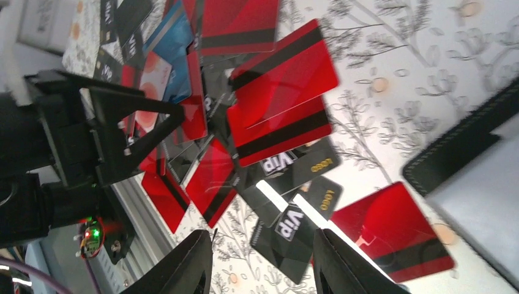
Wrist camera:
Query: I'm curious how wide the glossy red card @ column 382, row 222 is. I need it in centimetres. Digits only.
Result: 4.1
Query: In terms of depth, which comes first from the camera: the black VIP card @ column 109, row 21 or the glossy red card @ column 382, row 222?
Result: glossy red card
